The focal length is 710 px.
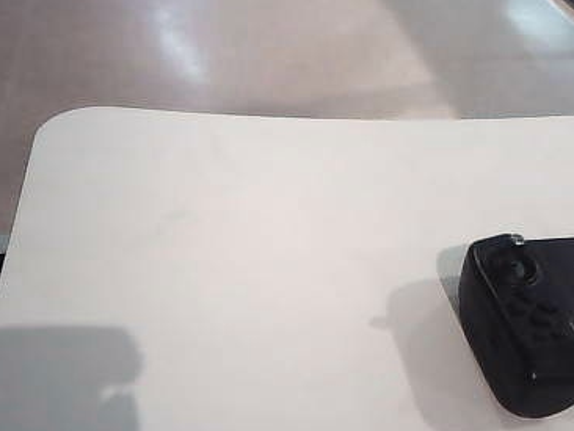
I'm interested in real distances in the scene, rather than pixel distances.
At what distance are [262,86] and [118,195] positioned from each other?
5.304 ft

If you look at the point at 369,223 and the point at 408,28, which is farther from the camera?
the point at 408,28

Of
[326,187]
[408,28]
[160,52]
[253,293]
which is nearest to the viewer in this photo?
[253,293]

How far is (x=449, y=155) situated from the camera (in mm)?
557

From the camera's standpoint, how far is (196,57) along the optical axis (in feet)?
7.182

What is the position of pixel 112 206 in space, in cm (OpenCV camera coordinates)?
(-11.9, -0.6, 48.3)

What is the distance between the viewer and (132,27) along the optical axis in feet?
7.627

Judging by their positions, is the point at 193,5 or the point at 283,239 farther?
the point at 193,5

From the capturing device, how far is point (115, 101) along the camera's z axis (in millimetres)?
1959

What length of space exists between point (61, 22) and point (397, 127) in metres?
2.006

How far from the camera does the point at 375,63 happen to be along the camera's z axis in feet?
7.303

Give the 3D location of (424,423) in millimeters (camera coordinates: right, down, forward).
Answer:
(70, 107, 366)

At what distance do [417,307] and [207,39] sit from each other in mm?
1993

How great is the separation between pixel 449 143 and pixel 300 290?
0.696 feet

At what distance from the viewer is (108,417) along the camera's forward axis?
355mm

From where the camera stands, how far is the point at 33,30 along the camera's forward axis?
226.4cm

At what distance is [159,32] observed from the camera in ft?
7.591

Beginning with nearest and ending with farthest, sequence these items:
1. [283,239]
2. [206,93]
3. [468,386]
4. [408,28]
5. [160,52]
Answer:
1. [468,386]
2. [283,239]
3. [206,93]
4. [160,52]
5. [408,28]

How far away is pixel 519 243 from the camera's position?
0.418 m

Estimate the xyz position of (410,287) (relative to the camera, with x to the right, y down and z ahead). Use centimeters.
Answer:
(7.6, 4.5, 44.2)

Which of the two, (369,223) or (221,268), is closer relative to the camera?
(221,268)

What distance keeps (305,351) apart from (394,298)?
7.1cm

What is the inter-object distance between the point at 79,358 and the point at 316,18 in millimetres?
2235
